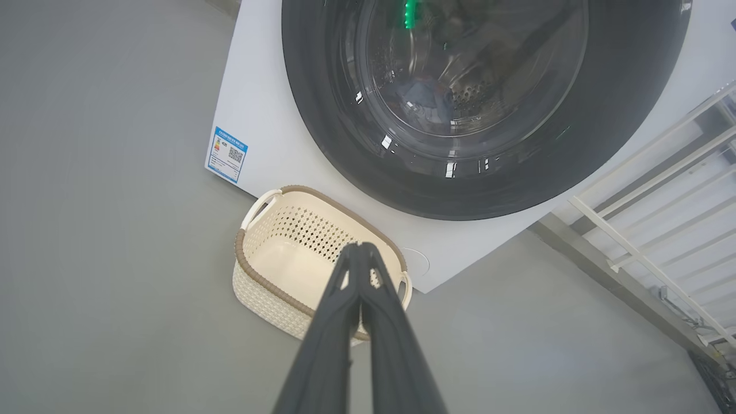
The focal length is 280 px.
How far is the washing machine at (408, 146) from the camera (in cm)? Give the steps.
Actual span ≈ 70.1 cm
Edges: (207, 146), (641, 146)
Apparent span = 641 − 207 = 434 px
Depth = focal length × actual span ÷ apparent span = 280 × 70.1 ÷ 434 = 45.2 cm
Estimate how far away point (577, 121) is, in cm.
35.2
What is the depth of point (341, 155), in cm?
43.9
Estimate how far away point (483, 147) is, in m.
0.44
